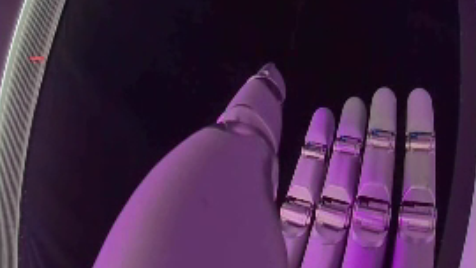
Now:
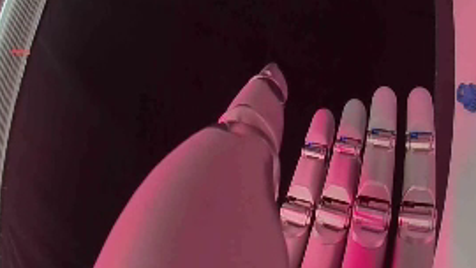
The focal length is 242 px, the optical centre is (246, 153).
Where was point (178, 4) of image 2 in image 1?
[199, 11]
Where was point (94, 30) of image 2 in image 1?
[113, 37]
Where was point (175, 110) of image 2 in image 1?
[198, 118]
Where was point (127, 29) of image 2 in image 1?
[147, 36]
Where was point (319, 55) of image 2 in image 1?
[342, 64]
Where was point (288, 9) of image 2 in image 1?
[310, 17]
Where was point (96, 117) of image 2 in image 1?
[117, 124]
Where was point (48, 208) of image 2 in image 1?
[69, 214]
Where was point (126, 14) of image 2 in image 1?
[145, 22]
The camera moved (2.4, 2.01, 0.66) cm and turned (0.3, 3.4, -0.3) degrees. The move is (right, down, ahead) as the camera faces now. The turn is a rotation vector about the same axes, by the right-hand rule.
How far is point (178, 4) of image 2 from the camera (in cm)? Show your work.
In image 1: (199, 11)
Lens distortion: too large to triangulate
Depth ~ 69.8 cm
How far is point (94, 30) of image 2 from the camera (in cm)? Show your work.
In image 1: (113, 37)
Lens distortion: too large to triangulate
Depth ~ 80.4 cm
